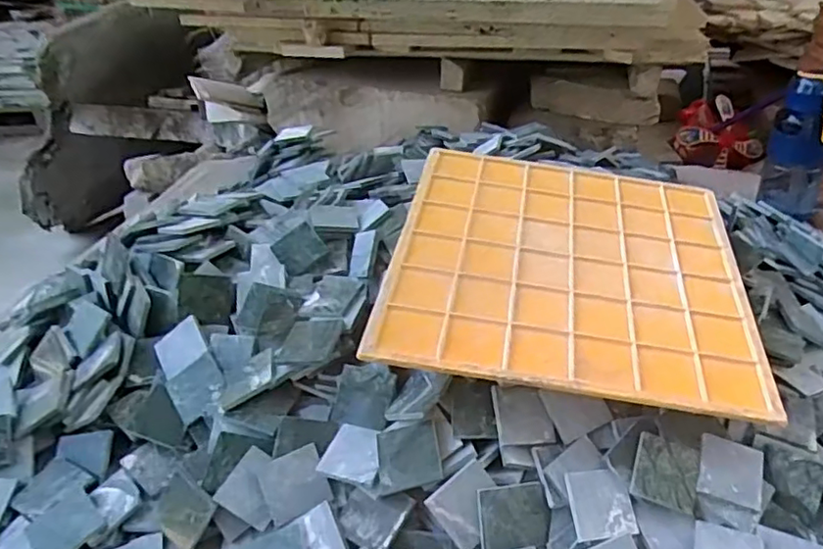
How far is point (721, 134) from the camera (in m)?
1.23
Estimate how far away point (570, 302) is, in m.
0.58
